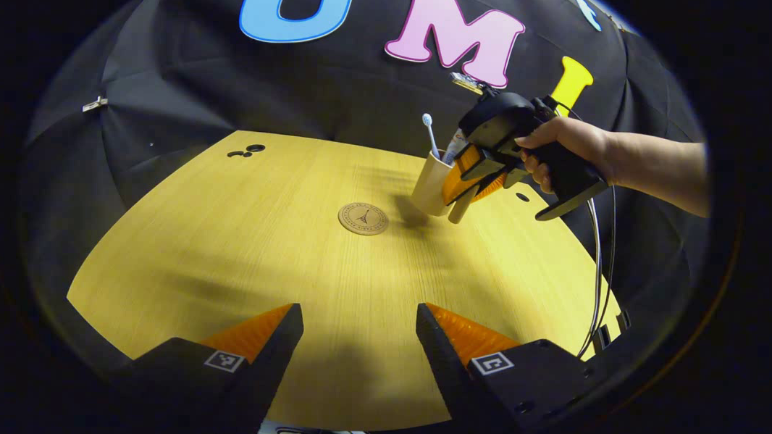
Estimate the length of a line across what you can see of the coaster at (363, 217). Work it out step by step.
True size: about 9.0 cm
Edges: (338, 218), (387, 218)
Size in pixels = 387 - 338 = 49 px
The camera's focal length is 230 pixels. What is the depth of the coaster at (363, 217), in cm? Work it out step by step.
Depth = focal length * true size / size in pixels = 230 * 9.0 / 49 = 42.2 cm
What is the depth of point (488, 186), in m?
0.284
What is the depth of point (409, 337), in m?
0.232
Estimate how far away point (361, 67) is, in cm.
48.8
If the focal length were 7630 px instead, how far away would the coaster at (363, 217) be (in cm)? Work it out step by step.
Depth = focal length * true size / size in pixels = 7630 * 9.0 / 49 = 1401.4 cm
